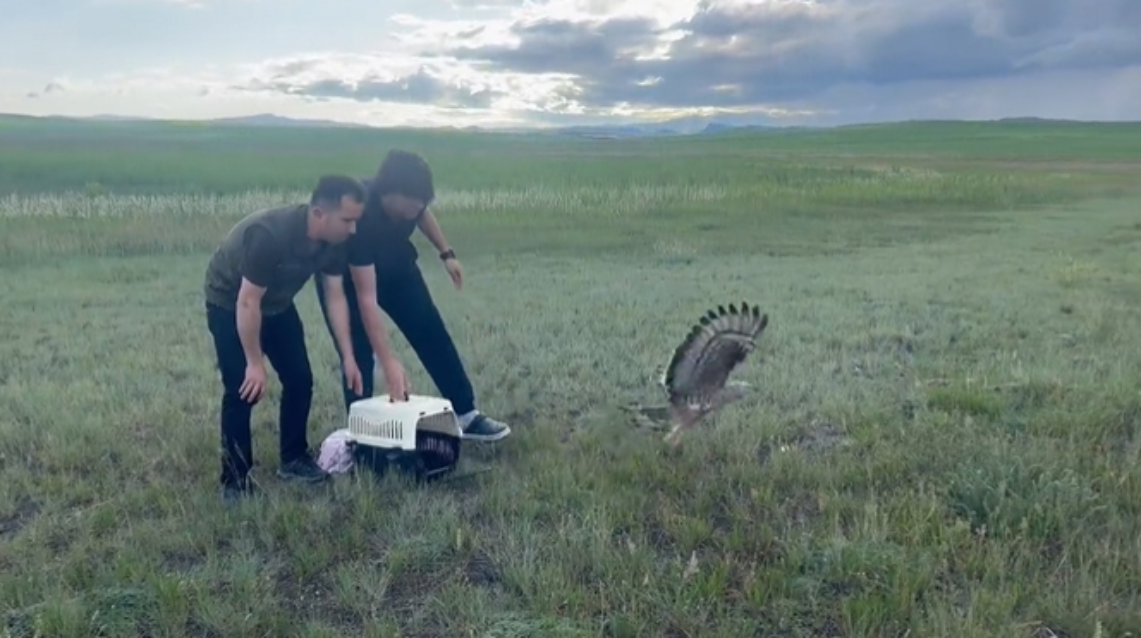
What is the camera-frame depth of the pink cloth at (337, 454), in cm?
452.3
